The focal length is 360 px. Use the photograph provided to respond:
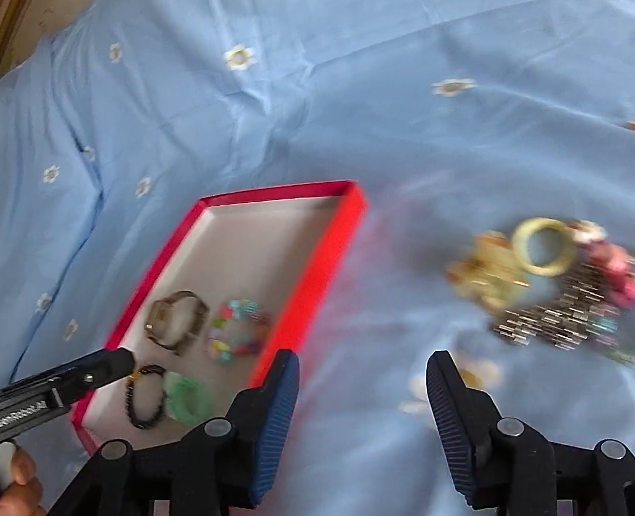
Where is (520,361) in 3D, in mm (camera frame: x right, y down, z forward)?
(100, 52, 155)

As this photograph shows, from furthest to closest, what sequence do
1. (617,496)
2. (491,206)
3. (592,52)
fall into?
(592,52) → (491,206) → (617,496)

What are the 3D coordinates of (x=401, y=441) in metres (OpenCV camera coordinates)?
(0.039, 0.090, 0.158)

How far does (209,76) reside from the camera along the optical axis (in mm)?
523

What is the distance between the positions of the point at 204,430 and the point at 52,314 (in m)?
0.740

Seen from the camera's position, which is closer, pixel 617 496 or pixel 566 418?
pixel 617 496

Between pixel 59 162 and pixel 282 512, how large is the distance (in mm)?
951

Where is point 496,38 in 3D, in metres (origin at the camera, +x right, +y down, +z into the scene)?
(0.195, -0.253, 0.320)

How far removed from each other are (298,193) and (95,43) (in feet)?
2.242

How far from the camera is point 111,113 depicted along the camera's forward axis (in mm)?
669

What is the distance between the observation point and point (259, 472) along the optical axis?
70 millimetres

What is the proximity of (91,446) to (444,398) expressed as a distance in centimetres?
31.2

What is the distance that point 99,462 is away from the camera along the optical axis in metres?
0.062

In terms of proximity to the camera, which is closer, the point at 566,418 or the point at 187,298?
the point at 566,418

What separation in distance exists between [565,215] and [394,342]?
0.430 feet

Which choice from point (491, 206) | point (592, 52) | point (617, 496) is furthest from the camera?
point (592, 52)

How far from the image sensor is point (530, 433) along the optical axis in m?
0.066

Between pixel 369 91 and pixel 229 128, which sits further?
pixel 229 128

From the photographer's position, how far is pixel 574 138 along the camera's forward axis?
0.207m

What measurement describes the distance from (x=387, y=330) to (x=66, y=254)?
799mm

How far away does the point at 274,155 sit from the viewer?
45.3cm

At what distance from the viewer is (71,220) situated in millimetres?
729

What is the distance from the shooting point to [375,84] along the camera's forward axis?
411mm
